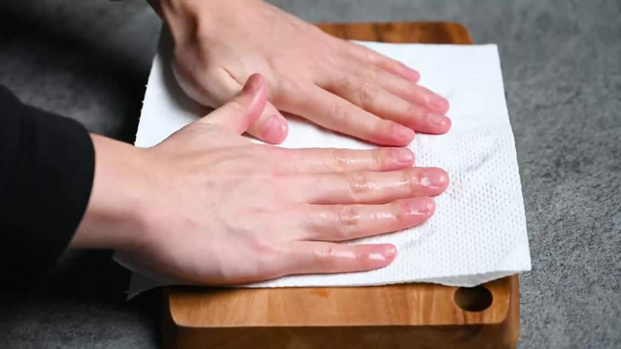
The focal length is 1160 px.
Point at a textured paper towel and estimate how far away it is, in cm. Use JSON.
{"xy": [466, 154], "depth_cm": 65.9}
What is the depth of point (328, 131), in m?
0.677
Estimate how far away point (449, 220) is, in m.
0.626
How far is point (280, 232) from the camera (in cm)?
60.1
